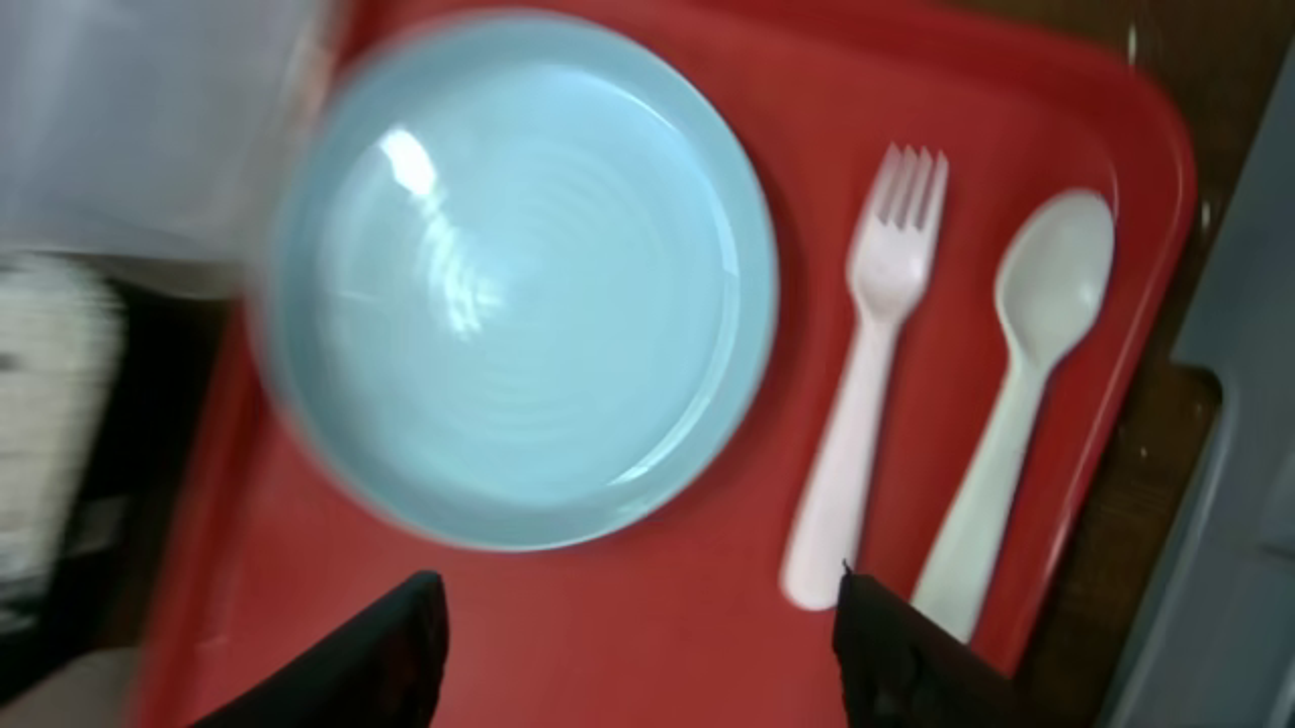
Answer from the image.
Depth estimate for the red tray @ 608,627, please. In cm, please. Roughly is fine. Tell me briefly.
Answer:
In camera coordinates, the red tray @ 608,627 has a depth of 25 cm.
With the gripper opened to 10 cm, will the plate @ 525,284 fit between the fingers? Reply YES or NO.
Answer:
NO
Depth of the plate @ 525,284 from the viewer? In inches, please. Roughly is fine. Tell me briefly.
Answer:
The plate @ 525,284 appears at a camera distance of 10 in.
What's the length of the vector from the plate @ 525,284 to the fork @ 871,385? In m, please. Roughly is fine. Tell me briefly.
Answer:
The plate @ 525,284 and the fork @ 871,385 are 0.13 m apart.
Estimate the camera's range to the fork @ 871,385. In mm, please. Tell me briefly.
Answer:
Seen from the camera, the fork @ 871,385 lies at a depth of 227 mm.
